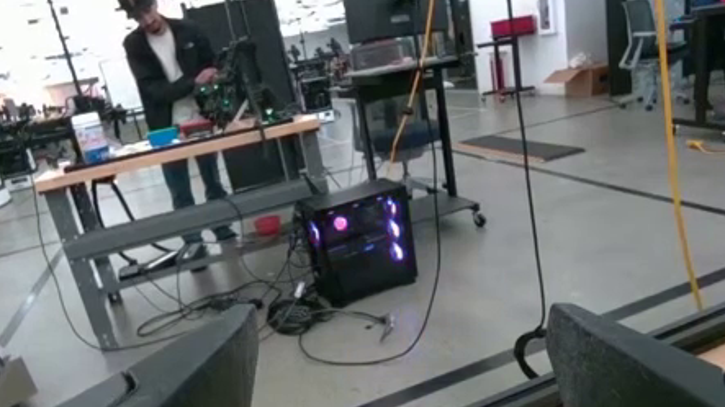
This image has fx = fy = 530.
How far is the spot at pixel (475, 18) from the spot at pixel (419, 311)?
1. 6.2 ft
2. 2.0 ft
3. 3.5 ft
4. 11.0 ft
4.
camera to the spot at pixel (333, 352) longer than camera to the spot at pixel (693, 327)?
1. No
2. Yes
2.
What's the distance from my viewpoint to the spot at pixel (15, 105)?
1. 7.8 ft
2. 21.3 ft
3. 12.9 ft
4. 4.7 ft
3.
How far does the camera sit from the spot at pixel (449, 4)?
1. 8.0 ft
2. 17.4 ft
3. 37.5 ft
1.
Estimate the distance that separates the spot at pixel (483, 35) and the spot at pixel (449, 4).
1. 2.0 ft
2. 3.9 ft
3. 7.6 ft
3.
Work out which of the spot at pixel (483, 35) and the spot at pixel (419, 311) is closer to the camera.
1. the spot at pixel (483, 35)
2. the spot at pixel (419, 311)
2.
From where this photo was taken, how far away is the spot at pixel (475, 18)?
1. 15.0 ft
2. 34.1 ft
3. 22.6 ft
1.
